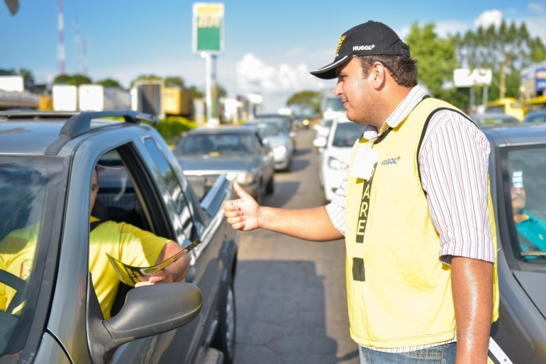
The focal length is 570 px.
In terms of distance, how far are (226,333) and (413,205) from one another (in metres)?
2.43

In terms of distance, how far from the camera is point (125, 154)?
2.88m

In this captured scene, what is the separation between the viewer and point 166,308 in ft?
5.91

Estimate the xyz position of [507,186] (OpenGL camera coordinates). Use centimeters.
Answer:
(131, -2, -317)

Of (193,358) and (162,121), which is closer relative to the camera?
(193,358)

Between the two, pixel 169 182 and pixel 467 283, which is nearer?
pixel 467 283

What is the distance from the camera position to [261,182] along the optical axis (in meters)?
10.4

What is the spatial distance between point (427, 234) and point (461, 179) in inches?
8.8

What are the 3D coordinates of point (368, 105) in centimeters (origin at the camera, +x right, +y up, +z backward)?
(34, 27, -203)

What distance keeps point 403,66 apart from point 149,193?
1556 mm

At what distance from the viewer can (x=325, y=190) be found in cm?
1012

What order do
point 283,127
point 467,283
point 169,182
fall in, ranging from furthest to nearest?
point 283,127 → point 169,182 → point 467,283

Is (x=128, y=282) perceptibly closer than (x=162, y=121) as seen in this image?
Yes

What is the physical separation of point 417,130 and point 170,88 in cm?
4043

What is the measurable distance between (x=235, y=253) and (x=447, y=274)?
283 cm

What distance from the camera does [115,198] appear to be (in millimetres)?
3697

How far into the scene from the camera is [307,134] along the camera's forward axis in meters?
44.6

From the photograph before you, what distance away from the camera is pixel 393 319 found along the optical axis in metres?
1.88

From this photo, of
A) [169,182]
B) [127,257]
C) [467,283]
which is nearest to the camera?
[467,283]

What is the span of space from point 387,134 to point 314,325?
3358 mm

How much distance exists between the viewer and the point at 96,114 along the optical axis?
2562 mm

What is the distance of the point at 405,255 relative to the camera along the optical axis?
5.97 feet

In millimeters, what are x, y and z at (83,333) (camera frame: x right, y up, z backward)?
(-565, -452, -1692)
